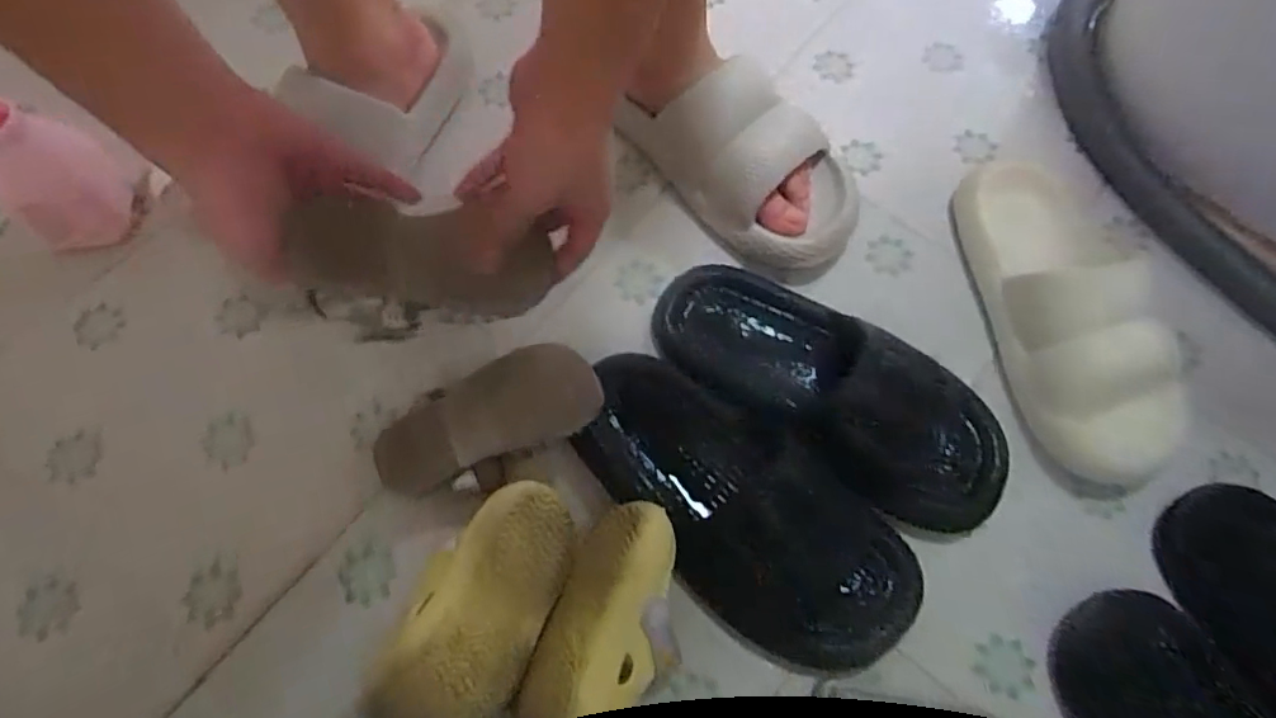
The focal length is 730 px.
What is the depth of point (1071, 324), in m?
0.524
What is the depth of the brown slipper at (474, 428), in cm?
51.6
